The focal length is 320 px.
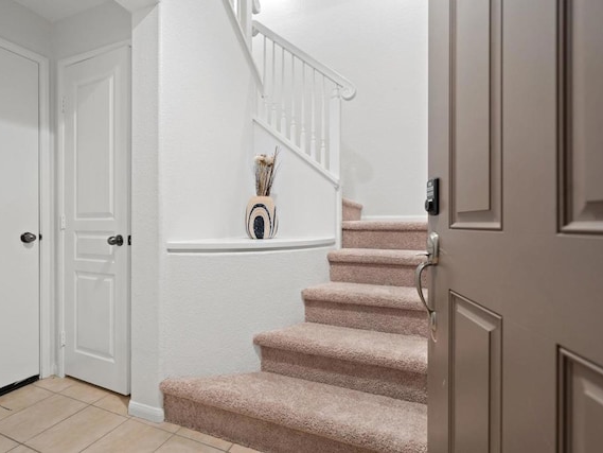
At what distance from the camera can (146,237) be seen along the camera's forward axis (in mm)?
1640

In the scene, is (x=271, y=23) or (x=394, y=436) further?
(x=271, y=23)

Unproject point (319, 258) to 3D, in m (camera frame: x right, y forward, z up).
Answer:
(0.12, 2.14, -0.21)

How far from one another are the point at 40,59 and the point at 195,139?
1.30 metres

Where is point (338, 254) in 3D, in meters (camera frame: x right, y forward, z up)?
(0.25, 2.18, -0.19)

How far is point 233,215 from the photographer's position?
7.12 feet

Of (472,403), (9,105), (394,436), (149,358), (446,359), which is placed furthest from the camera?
(9,105)

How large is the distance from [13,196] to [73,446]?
148 centimetres

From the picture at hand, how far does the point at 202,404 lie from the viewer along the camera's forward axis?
154 centimetres

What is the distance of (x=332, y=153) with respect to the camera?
2.38 metres

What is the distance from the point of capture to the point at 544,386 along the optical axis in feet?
1.37

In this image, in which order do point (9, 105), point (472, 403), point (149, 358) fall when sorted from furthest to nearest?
point (9, 105)
point (149, 358)
point (472, 403)

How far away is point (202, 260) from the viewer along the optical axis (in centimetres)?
167

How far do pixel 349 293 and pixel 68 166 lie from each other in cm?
200

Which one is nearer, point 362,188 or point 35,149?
point 35,149

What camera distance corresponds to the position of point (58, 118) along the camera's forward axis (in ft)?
7.16

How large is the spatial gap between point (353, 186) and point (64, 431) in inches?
115

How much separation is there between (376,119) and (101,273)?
279 centimetres

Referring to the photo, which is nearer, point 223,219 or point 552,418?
point 552,418

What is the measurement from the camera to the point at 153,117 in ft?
5.34

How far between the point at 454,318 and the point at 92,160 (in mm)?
2195

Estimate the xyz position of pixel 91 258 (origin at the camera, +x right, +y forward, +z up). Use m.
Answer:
(-1.32, 2.05, -0.20)

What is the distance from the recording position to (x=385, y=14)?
324cm
